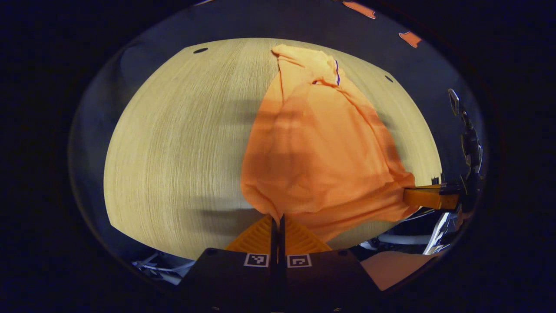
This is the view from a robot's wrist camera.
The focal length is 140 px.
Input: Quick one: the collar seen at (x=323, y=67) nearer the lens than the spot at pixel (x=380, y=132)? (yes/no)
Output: no
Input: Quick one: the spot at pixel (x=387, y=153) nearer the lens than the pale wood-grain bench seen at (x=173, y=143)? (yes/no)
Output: no
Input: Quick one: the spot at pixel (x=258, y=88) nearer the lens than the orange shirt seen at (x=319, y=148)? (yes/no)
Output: no
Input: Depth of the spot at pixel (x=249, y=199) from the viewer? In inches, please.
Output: The depth of the spot at pixel (x=249, y=199) is 6.2 in.
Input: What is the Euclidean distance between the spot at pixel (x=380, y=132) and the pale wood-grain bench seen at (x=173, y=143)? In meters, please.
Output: Taking depth into account, the spot at pixel (x=380, y=132) and the pale wood-grain bench seen at (x=173, y=143) are 0.371 m apart.
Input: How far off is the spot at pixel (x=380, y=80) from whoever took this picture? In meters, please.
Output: The range from the camera to the spot at pixel (x=380, y=80) is 0.370 m.
